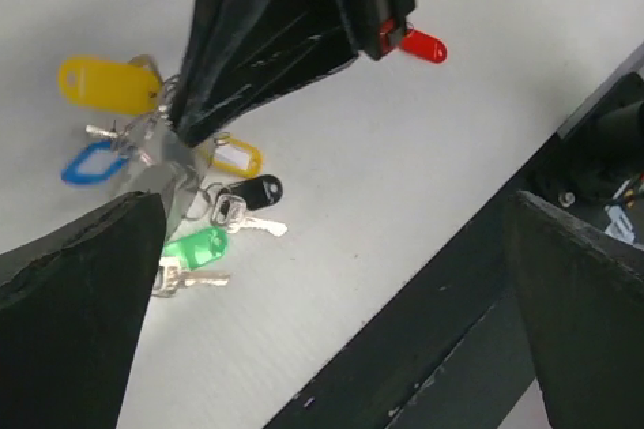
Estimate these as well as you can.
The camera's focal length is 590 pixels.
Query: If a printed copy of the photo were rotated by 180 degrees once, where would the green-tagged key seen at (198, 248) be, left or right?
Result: right
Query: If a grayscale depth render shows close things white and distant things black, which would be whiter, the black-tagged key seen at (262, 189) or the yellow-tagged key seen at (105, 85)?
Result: the yellow-tagged key
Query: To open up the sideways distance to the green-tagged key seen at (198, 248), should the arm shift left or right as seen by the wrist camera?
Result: right
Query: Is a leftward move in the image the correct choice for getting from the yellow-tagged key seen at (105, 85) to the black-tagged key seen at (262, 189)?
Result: no
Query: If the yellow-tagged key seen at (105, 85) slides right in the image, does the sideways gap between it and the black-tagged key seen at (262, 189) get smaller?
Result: yes
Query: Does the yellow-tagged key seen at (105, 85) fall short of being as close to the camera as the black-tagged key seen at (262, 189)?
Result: no
